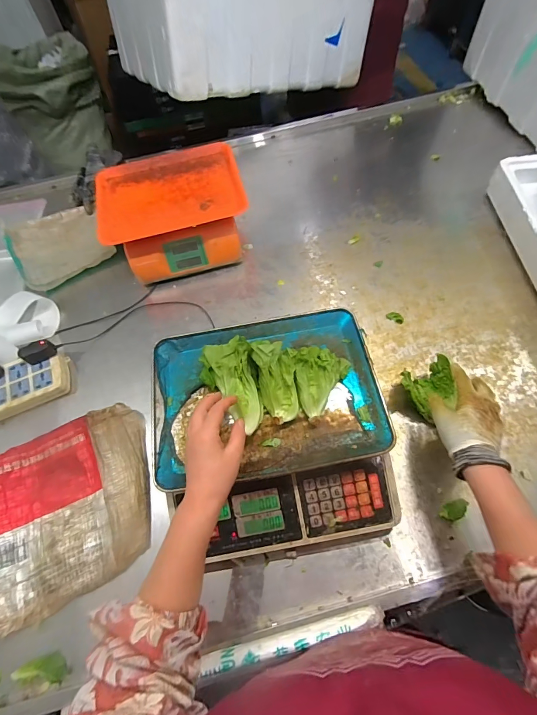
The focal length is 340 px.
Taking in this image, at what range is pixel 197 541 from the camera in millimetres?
351

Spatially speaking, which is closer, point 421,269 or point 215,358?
point 215,358

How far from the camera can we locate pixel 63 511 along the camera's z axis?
21.36 inches

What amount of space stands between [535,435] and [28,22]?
2.098 m

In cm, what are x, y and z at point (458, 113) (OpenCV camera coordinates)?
(52.1, -66.9, 94.4)

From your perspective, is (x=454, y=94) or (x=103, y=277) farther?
(x=454, y=94)

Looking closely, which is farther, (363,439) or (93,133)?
(93,133)

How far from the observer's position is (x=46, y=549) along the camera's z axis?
51.1cm

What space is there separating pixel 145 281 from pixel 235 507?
49.5cm

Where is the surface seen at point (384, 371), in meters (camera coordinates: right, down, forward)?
(0.210, 0.025, 0.623)

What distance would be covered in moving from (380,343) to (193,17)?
811mm

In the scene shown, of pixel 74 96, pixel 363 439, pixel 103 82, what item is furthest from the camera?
pixel 103 82

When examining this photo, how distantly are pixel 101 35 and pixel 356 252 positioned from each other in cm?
164.2

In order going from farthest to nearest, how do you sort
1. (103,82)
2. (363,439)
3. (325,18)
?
1. (103,82)
2. (325,18)
3. (363,439)

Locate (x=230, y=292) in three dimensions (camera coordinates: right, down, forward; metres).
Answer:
(-0.080, -0.138, 0.726)

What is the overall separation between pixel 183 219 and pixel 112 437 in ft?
1.412

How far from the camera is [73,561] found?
506mm

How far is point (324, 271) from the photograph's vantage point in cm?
72.4

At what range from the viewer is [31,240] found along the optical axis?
811mm

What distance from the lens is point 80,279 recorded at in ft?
2.552

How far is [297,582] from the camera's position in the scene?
484mm

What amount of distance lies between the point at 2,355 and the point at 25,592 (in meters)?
0.397

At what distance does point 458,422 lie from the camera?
0.445 meters
